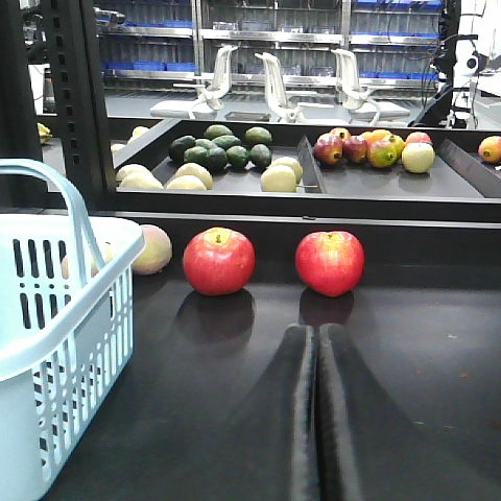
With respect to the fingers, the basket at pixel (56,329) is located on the left.
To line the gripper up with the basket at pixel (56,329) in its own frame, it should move 17.8 cm left and 12.0 cm down.
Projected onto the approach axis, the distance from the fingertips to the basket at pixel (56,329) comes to 21.6 cm.
